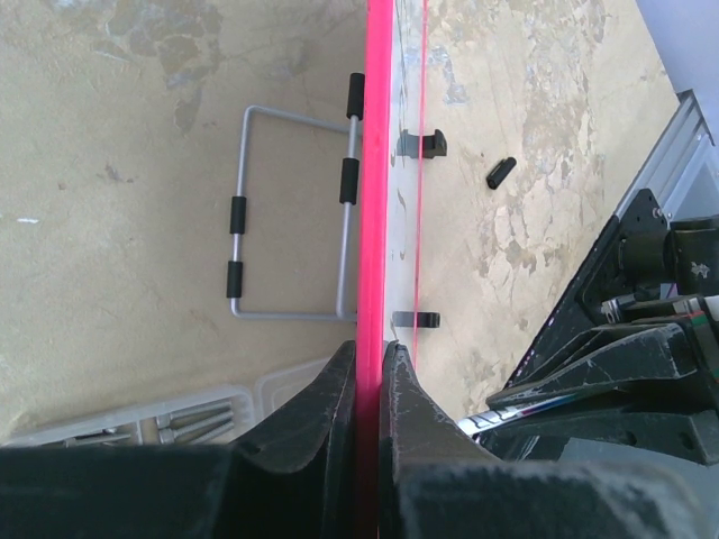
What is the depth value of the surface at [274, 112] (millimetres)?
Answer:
365
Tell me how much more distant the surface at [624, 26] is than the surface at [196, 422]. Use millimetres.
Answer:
257
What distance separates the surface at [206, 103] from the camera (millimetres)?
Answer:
343
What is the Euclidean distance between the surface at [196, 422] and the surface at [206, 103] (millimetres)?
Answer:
218
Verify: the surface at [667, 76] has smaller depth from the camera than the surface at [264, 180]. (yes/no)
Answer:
no
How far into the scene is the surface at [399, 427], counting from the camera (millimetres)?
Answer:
82
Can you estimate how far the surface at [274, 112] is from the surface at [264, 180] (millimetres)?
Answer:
51
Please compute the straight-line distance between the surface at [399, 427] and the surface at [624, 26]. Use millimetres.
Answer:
697
